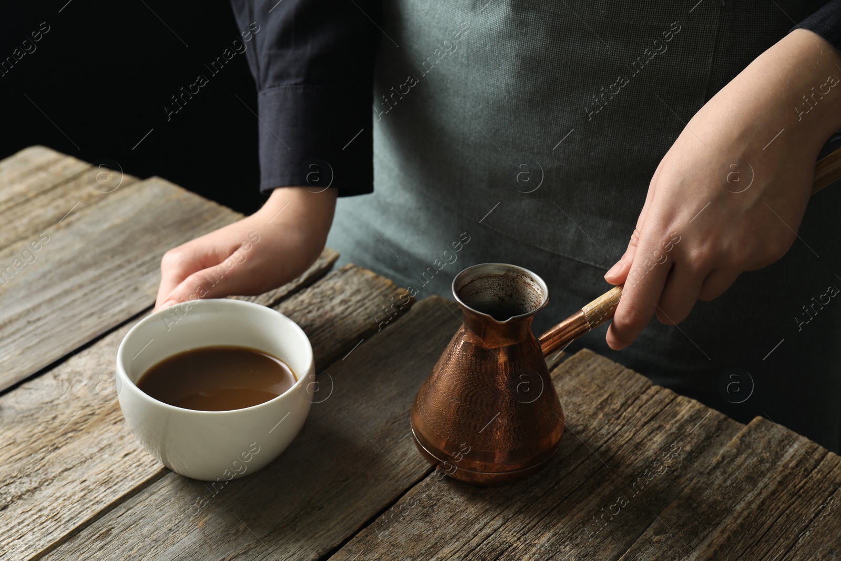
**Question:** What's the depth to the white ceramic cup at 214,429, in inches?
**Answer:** 18.9 inches

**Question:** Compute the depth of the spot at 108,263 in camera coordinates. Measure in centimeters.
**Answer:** 66.8 centimeters

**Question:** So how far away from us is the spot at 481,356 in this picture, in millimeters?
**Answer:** 494 millimeters

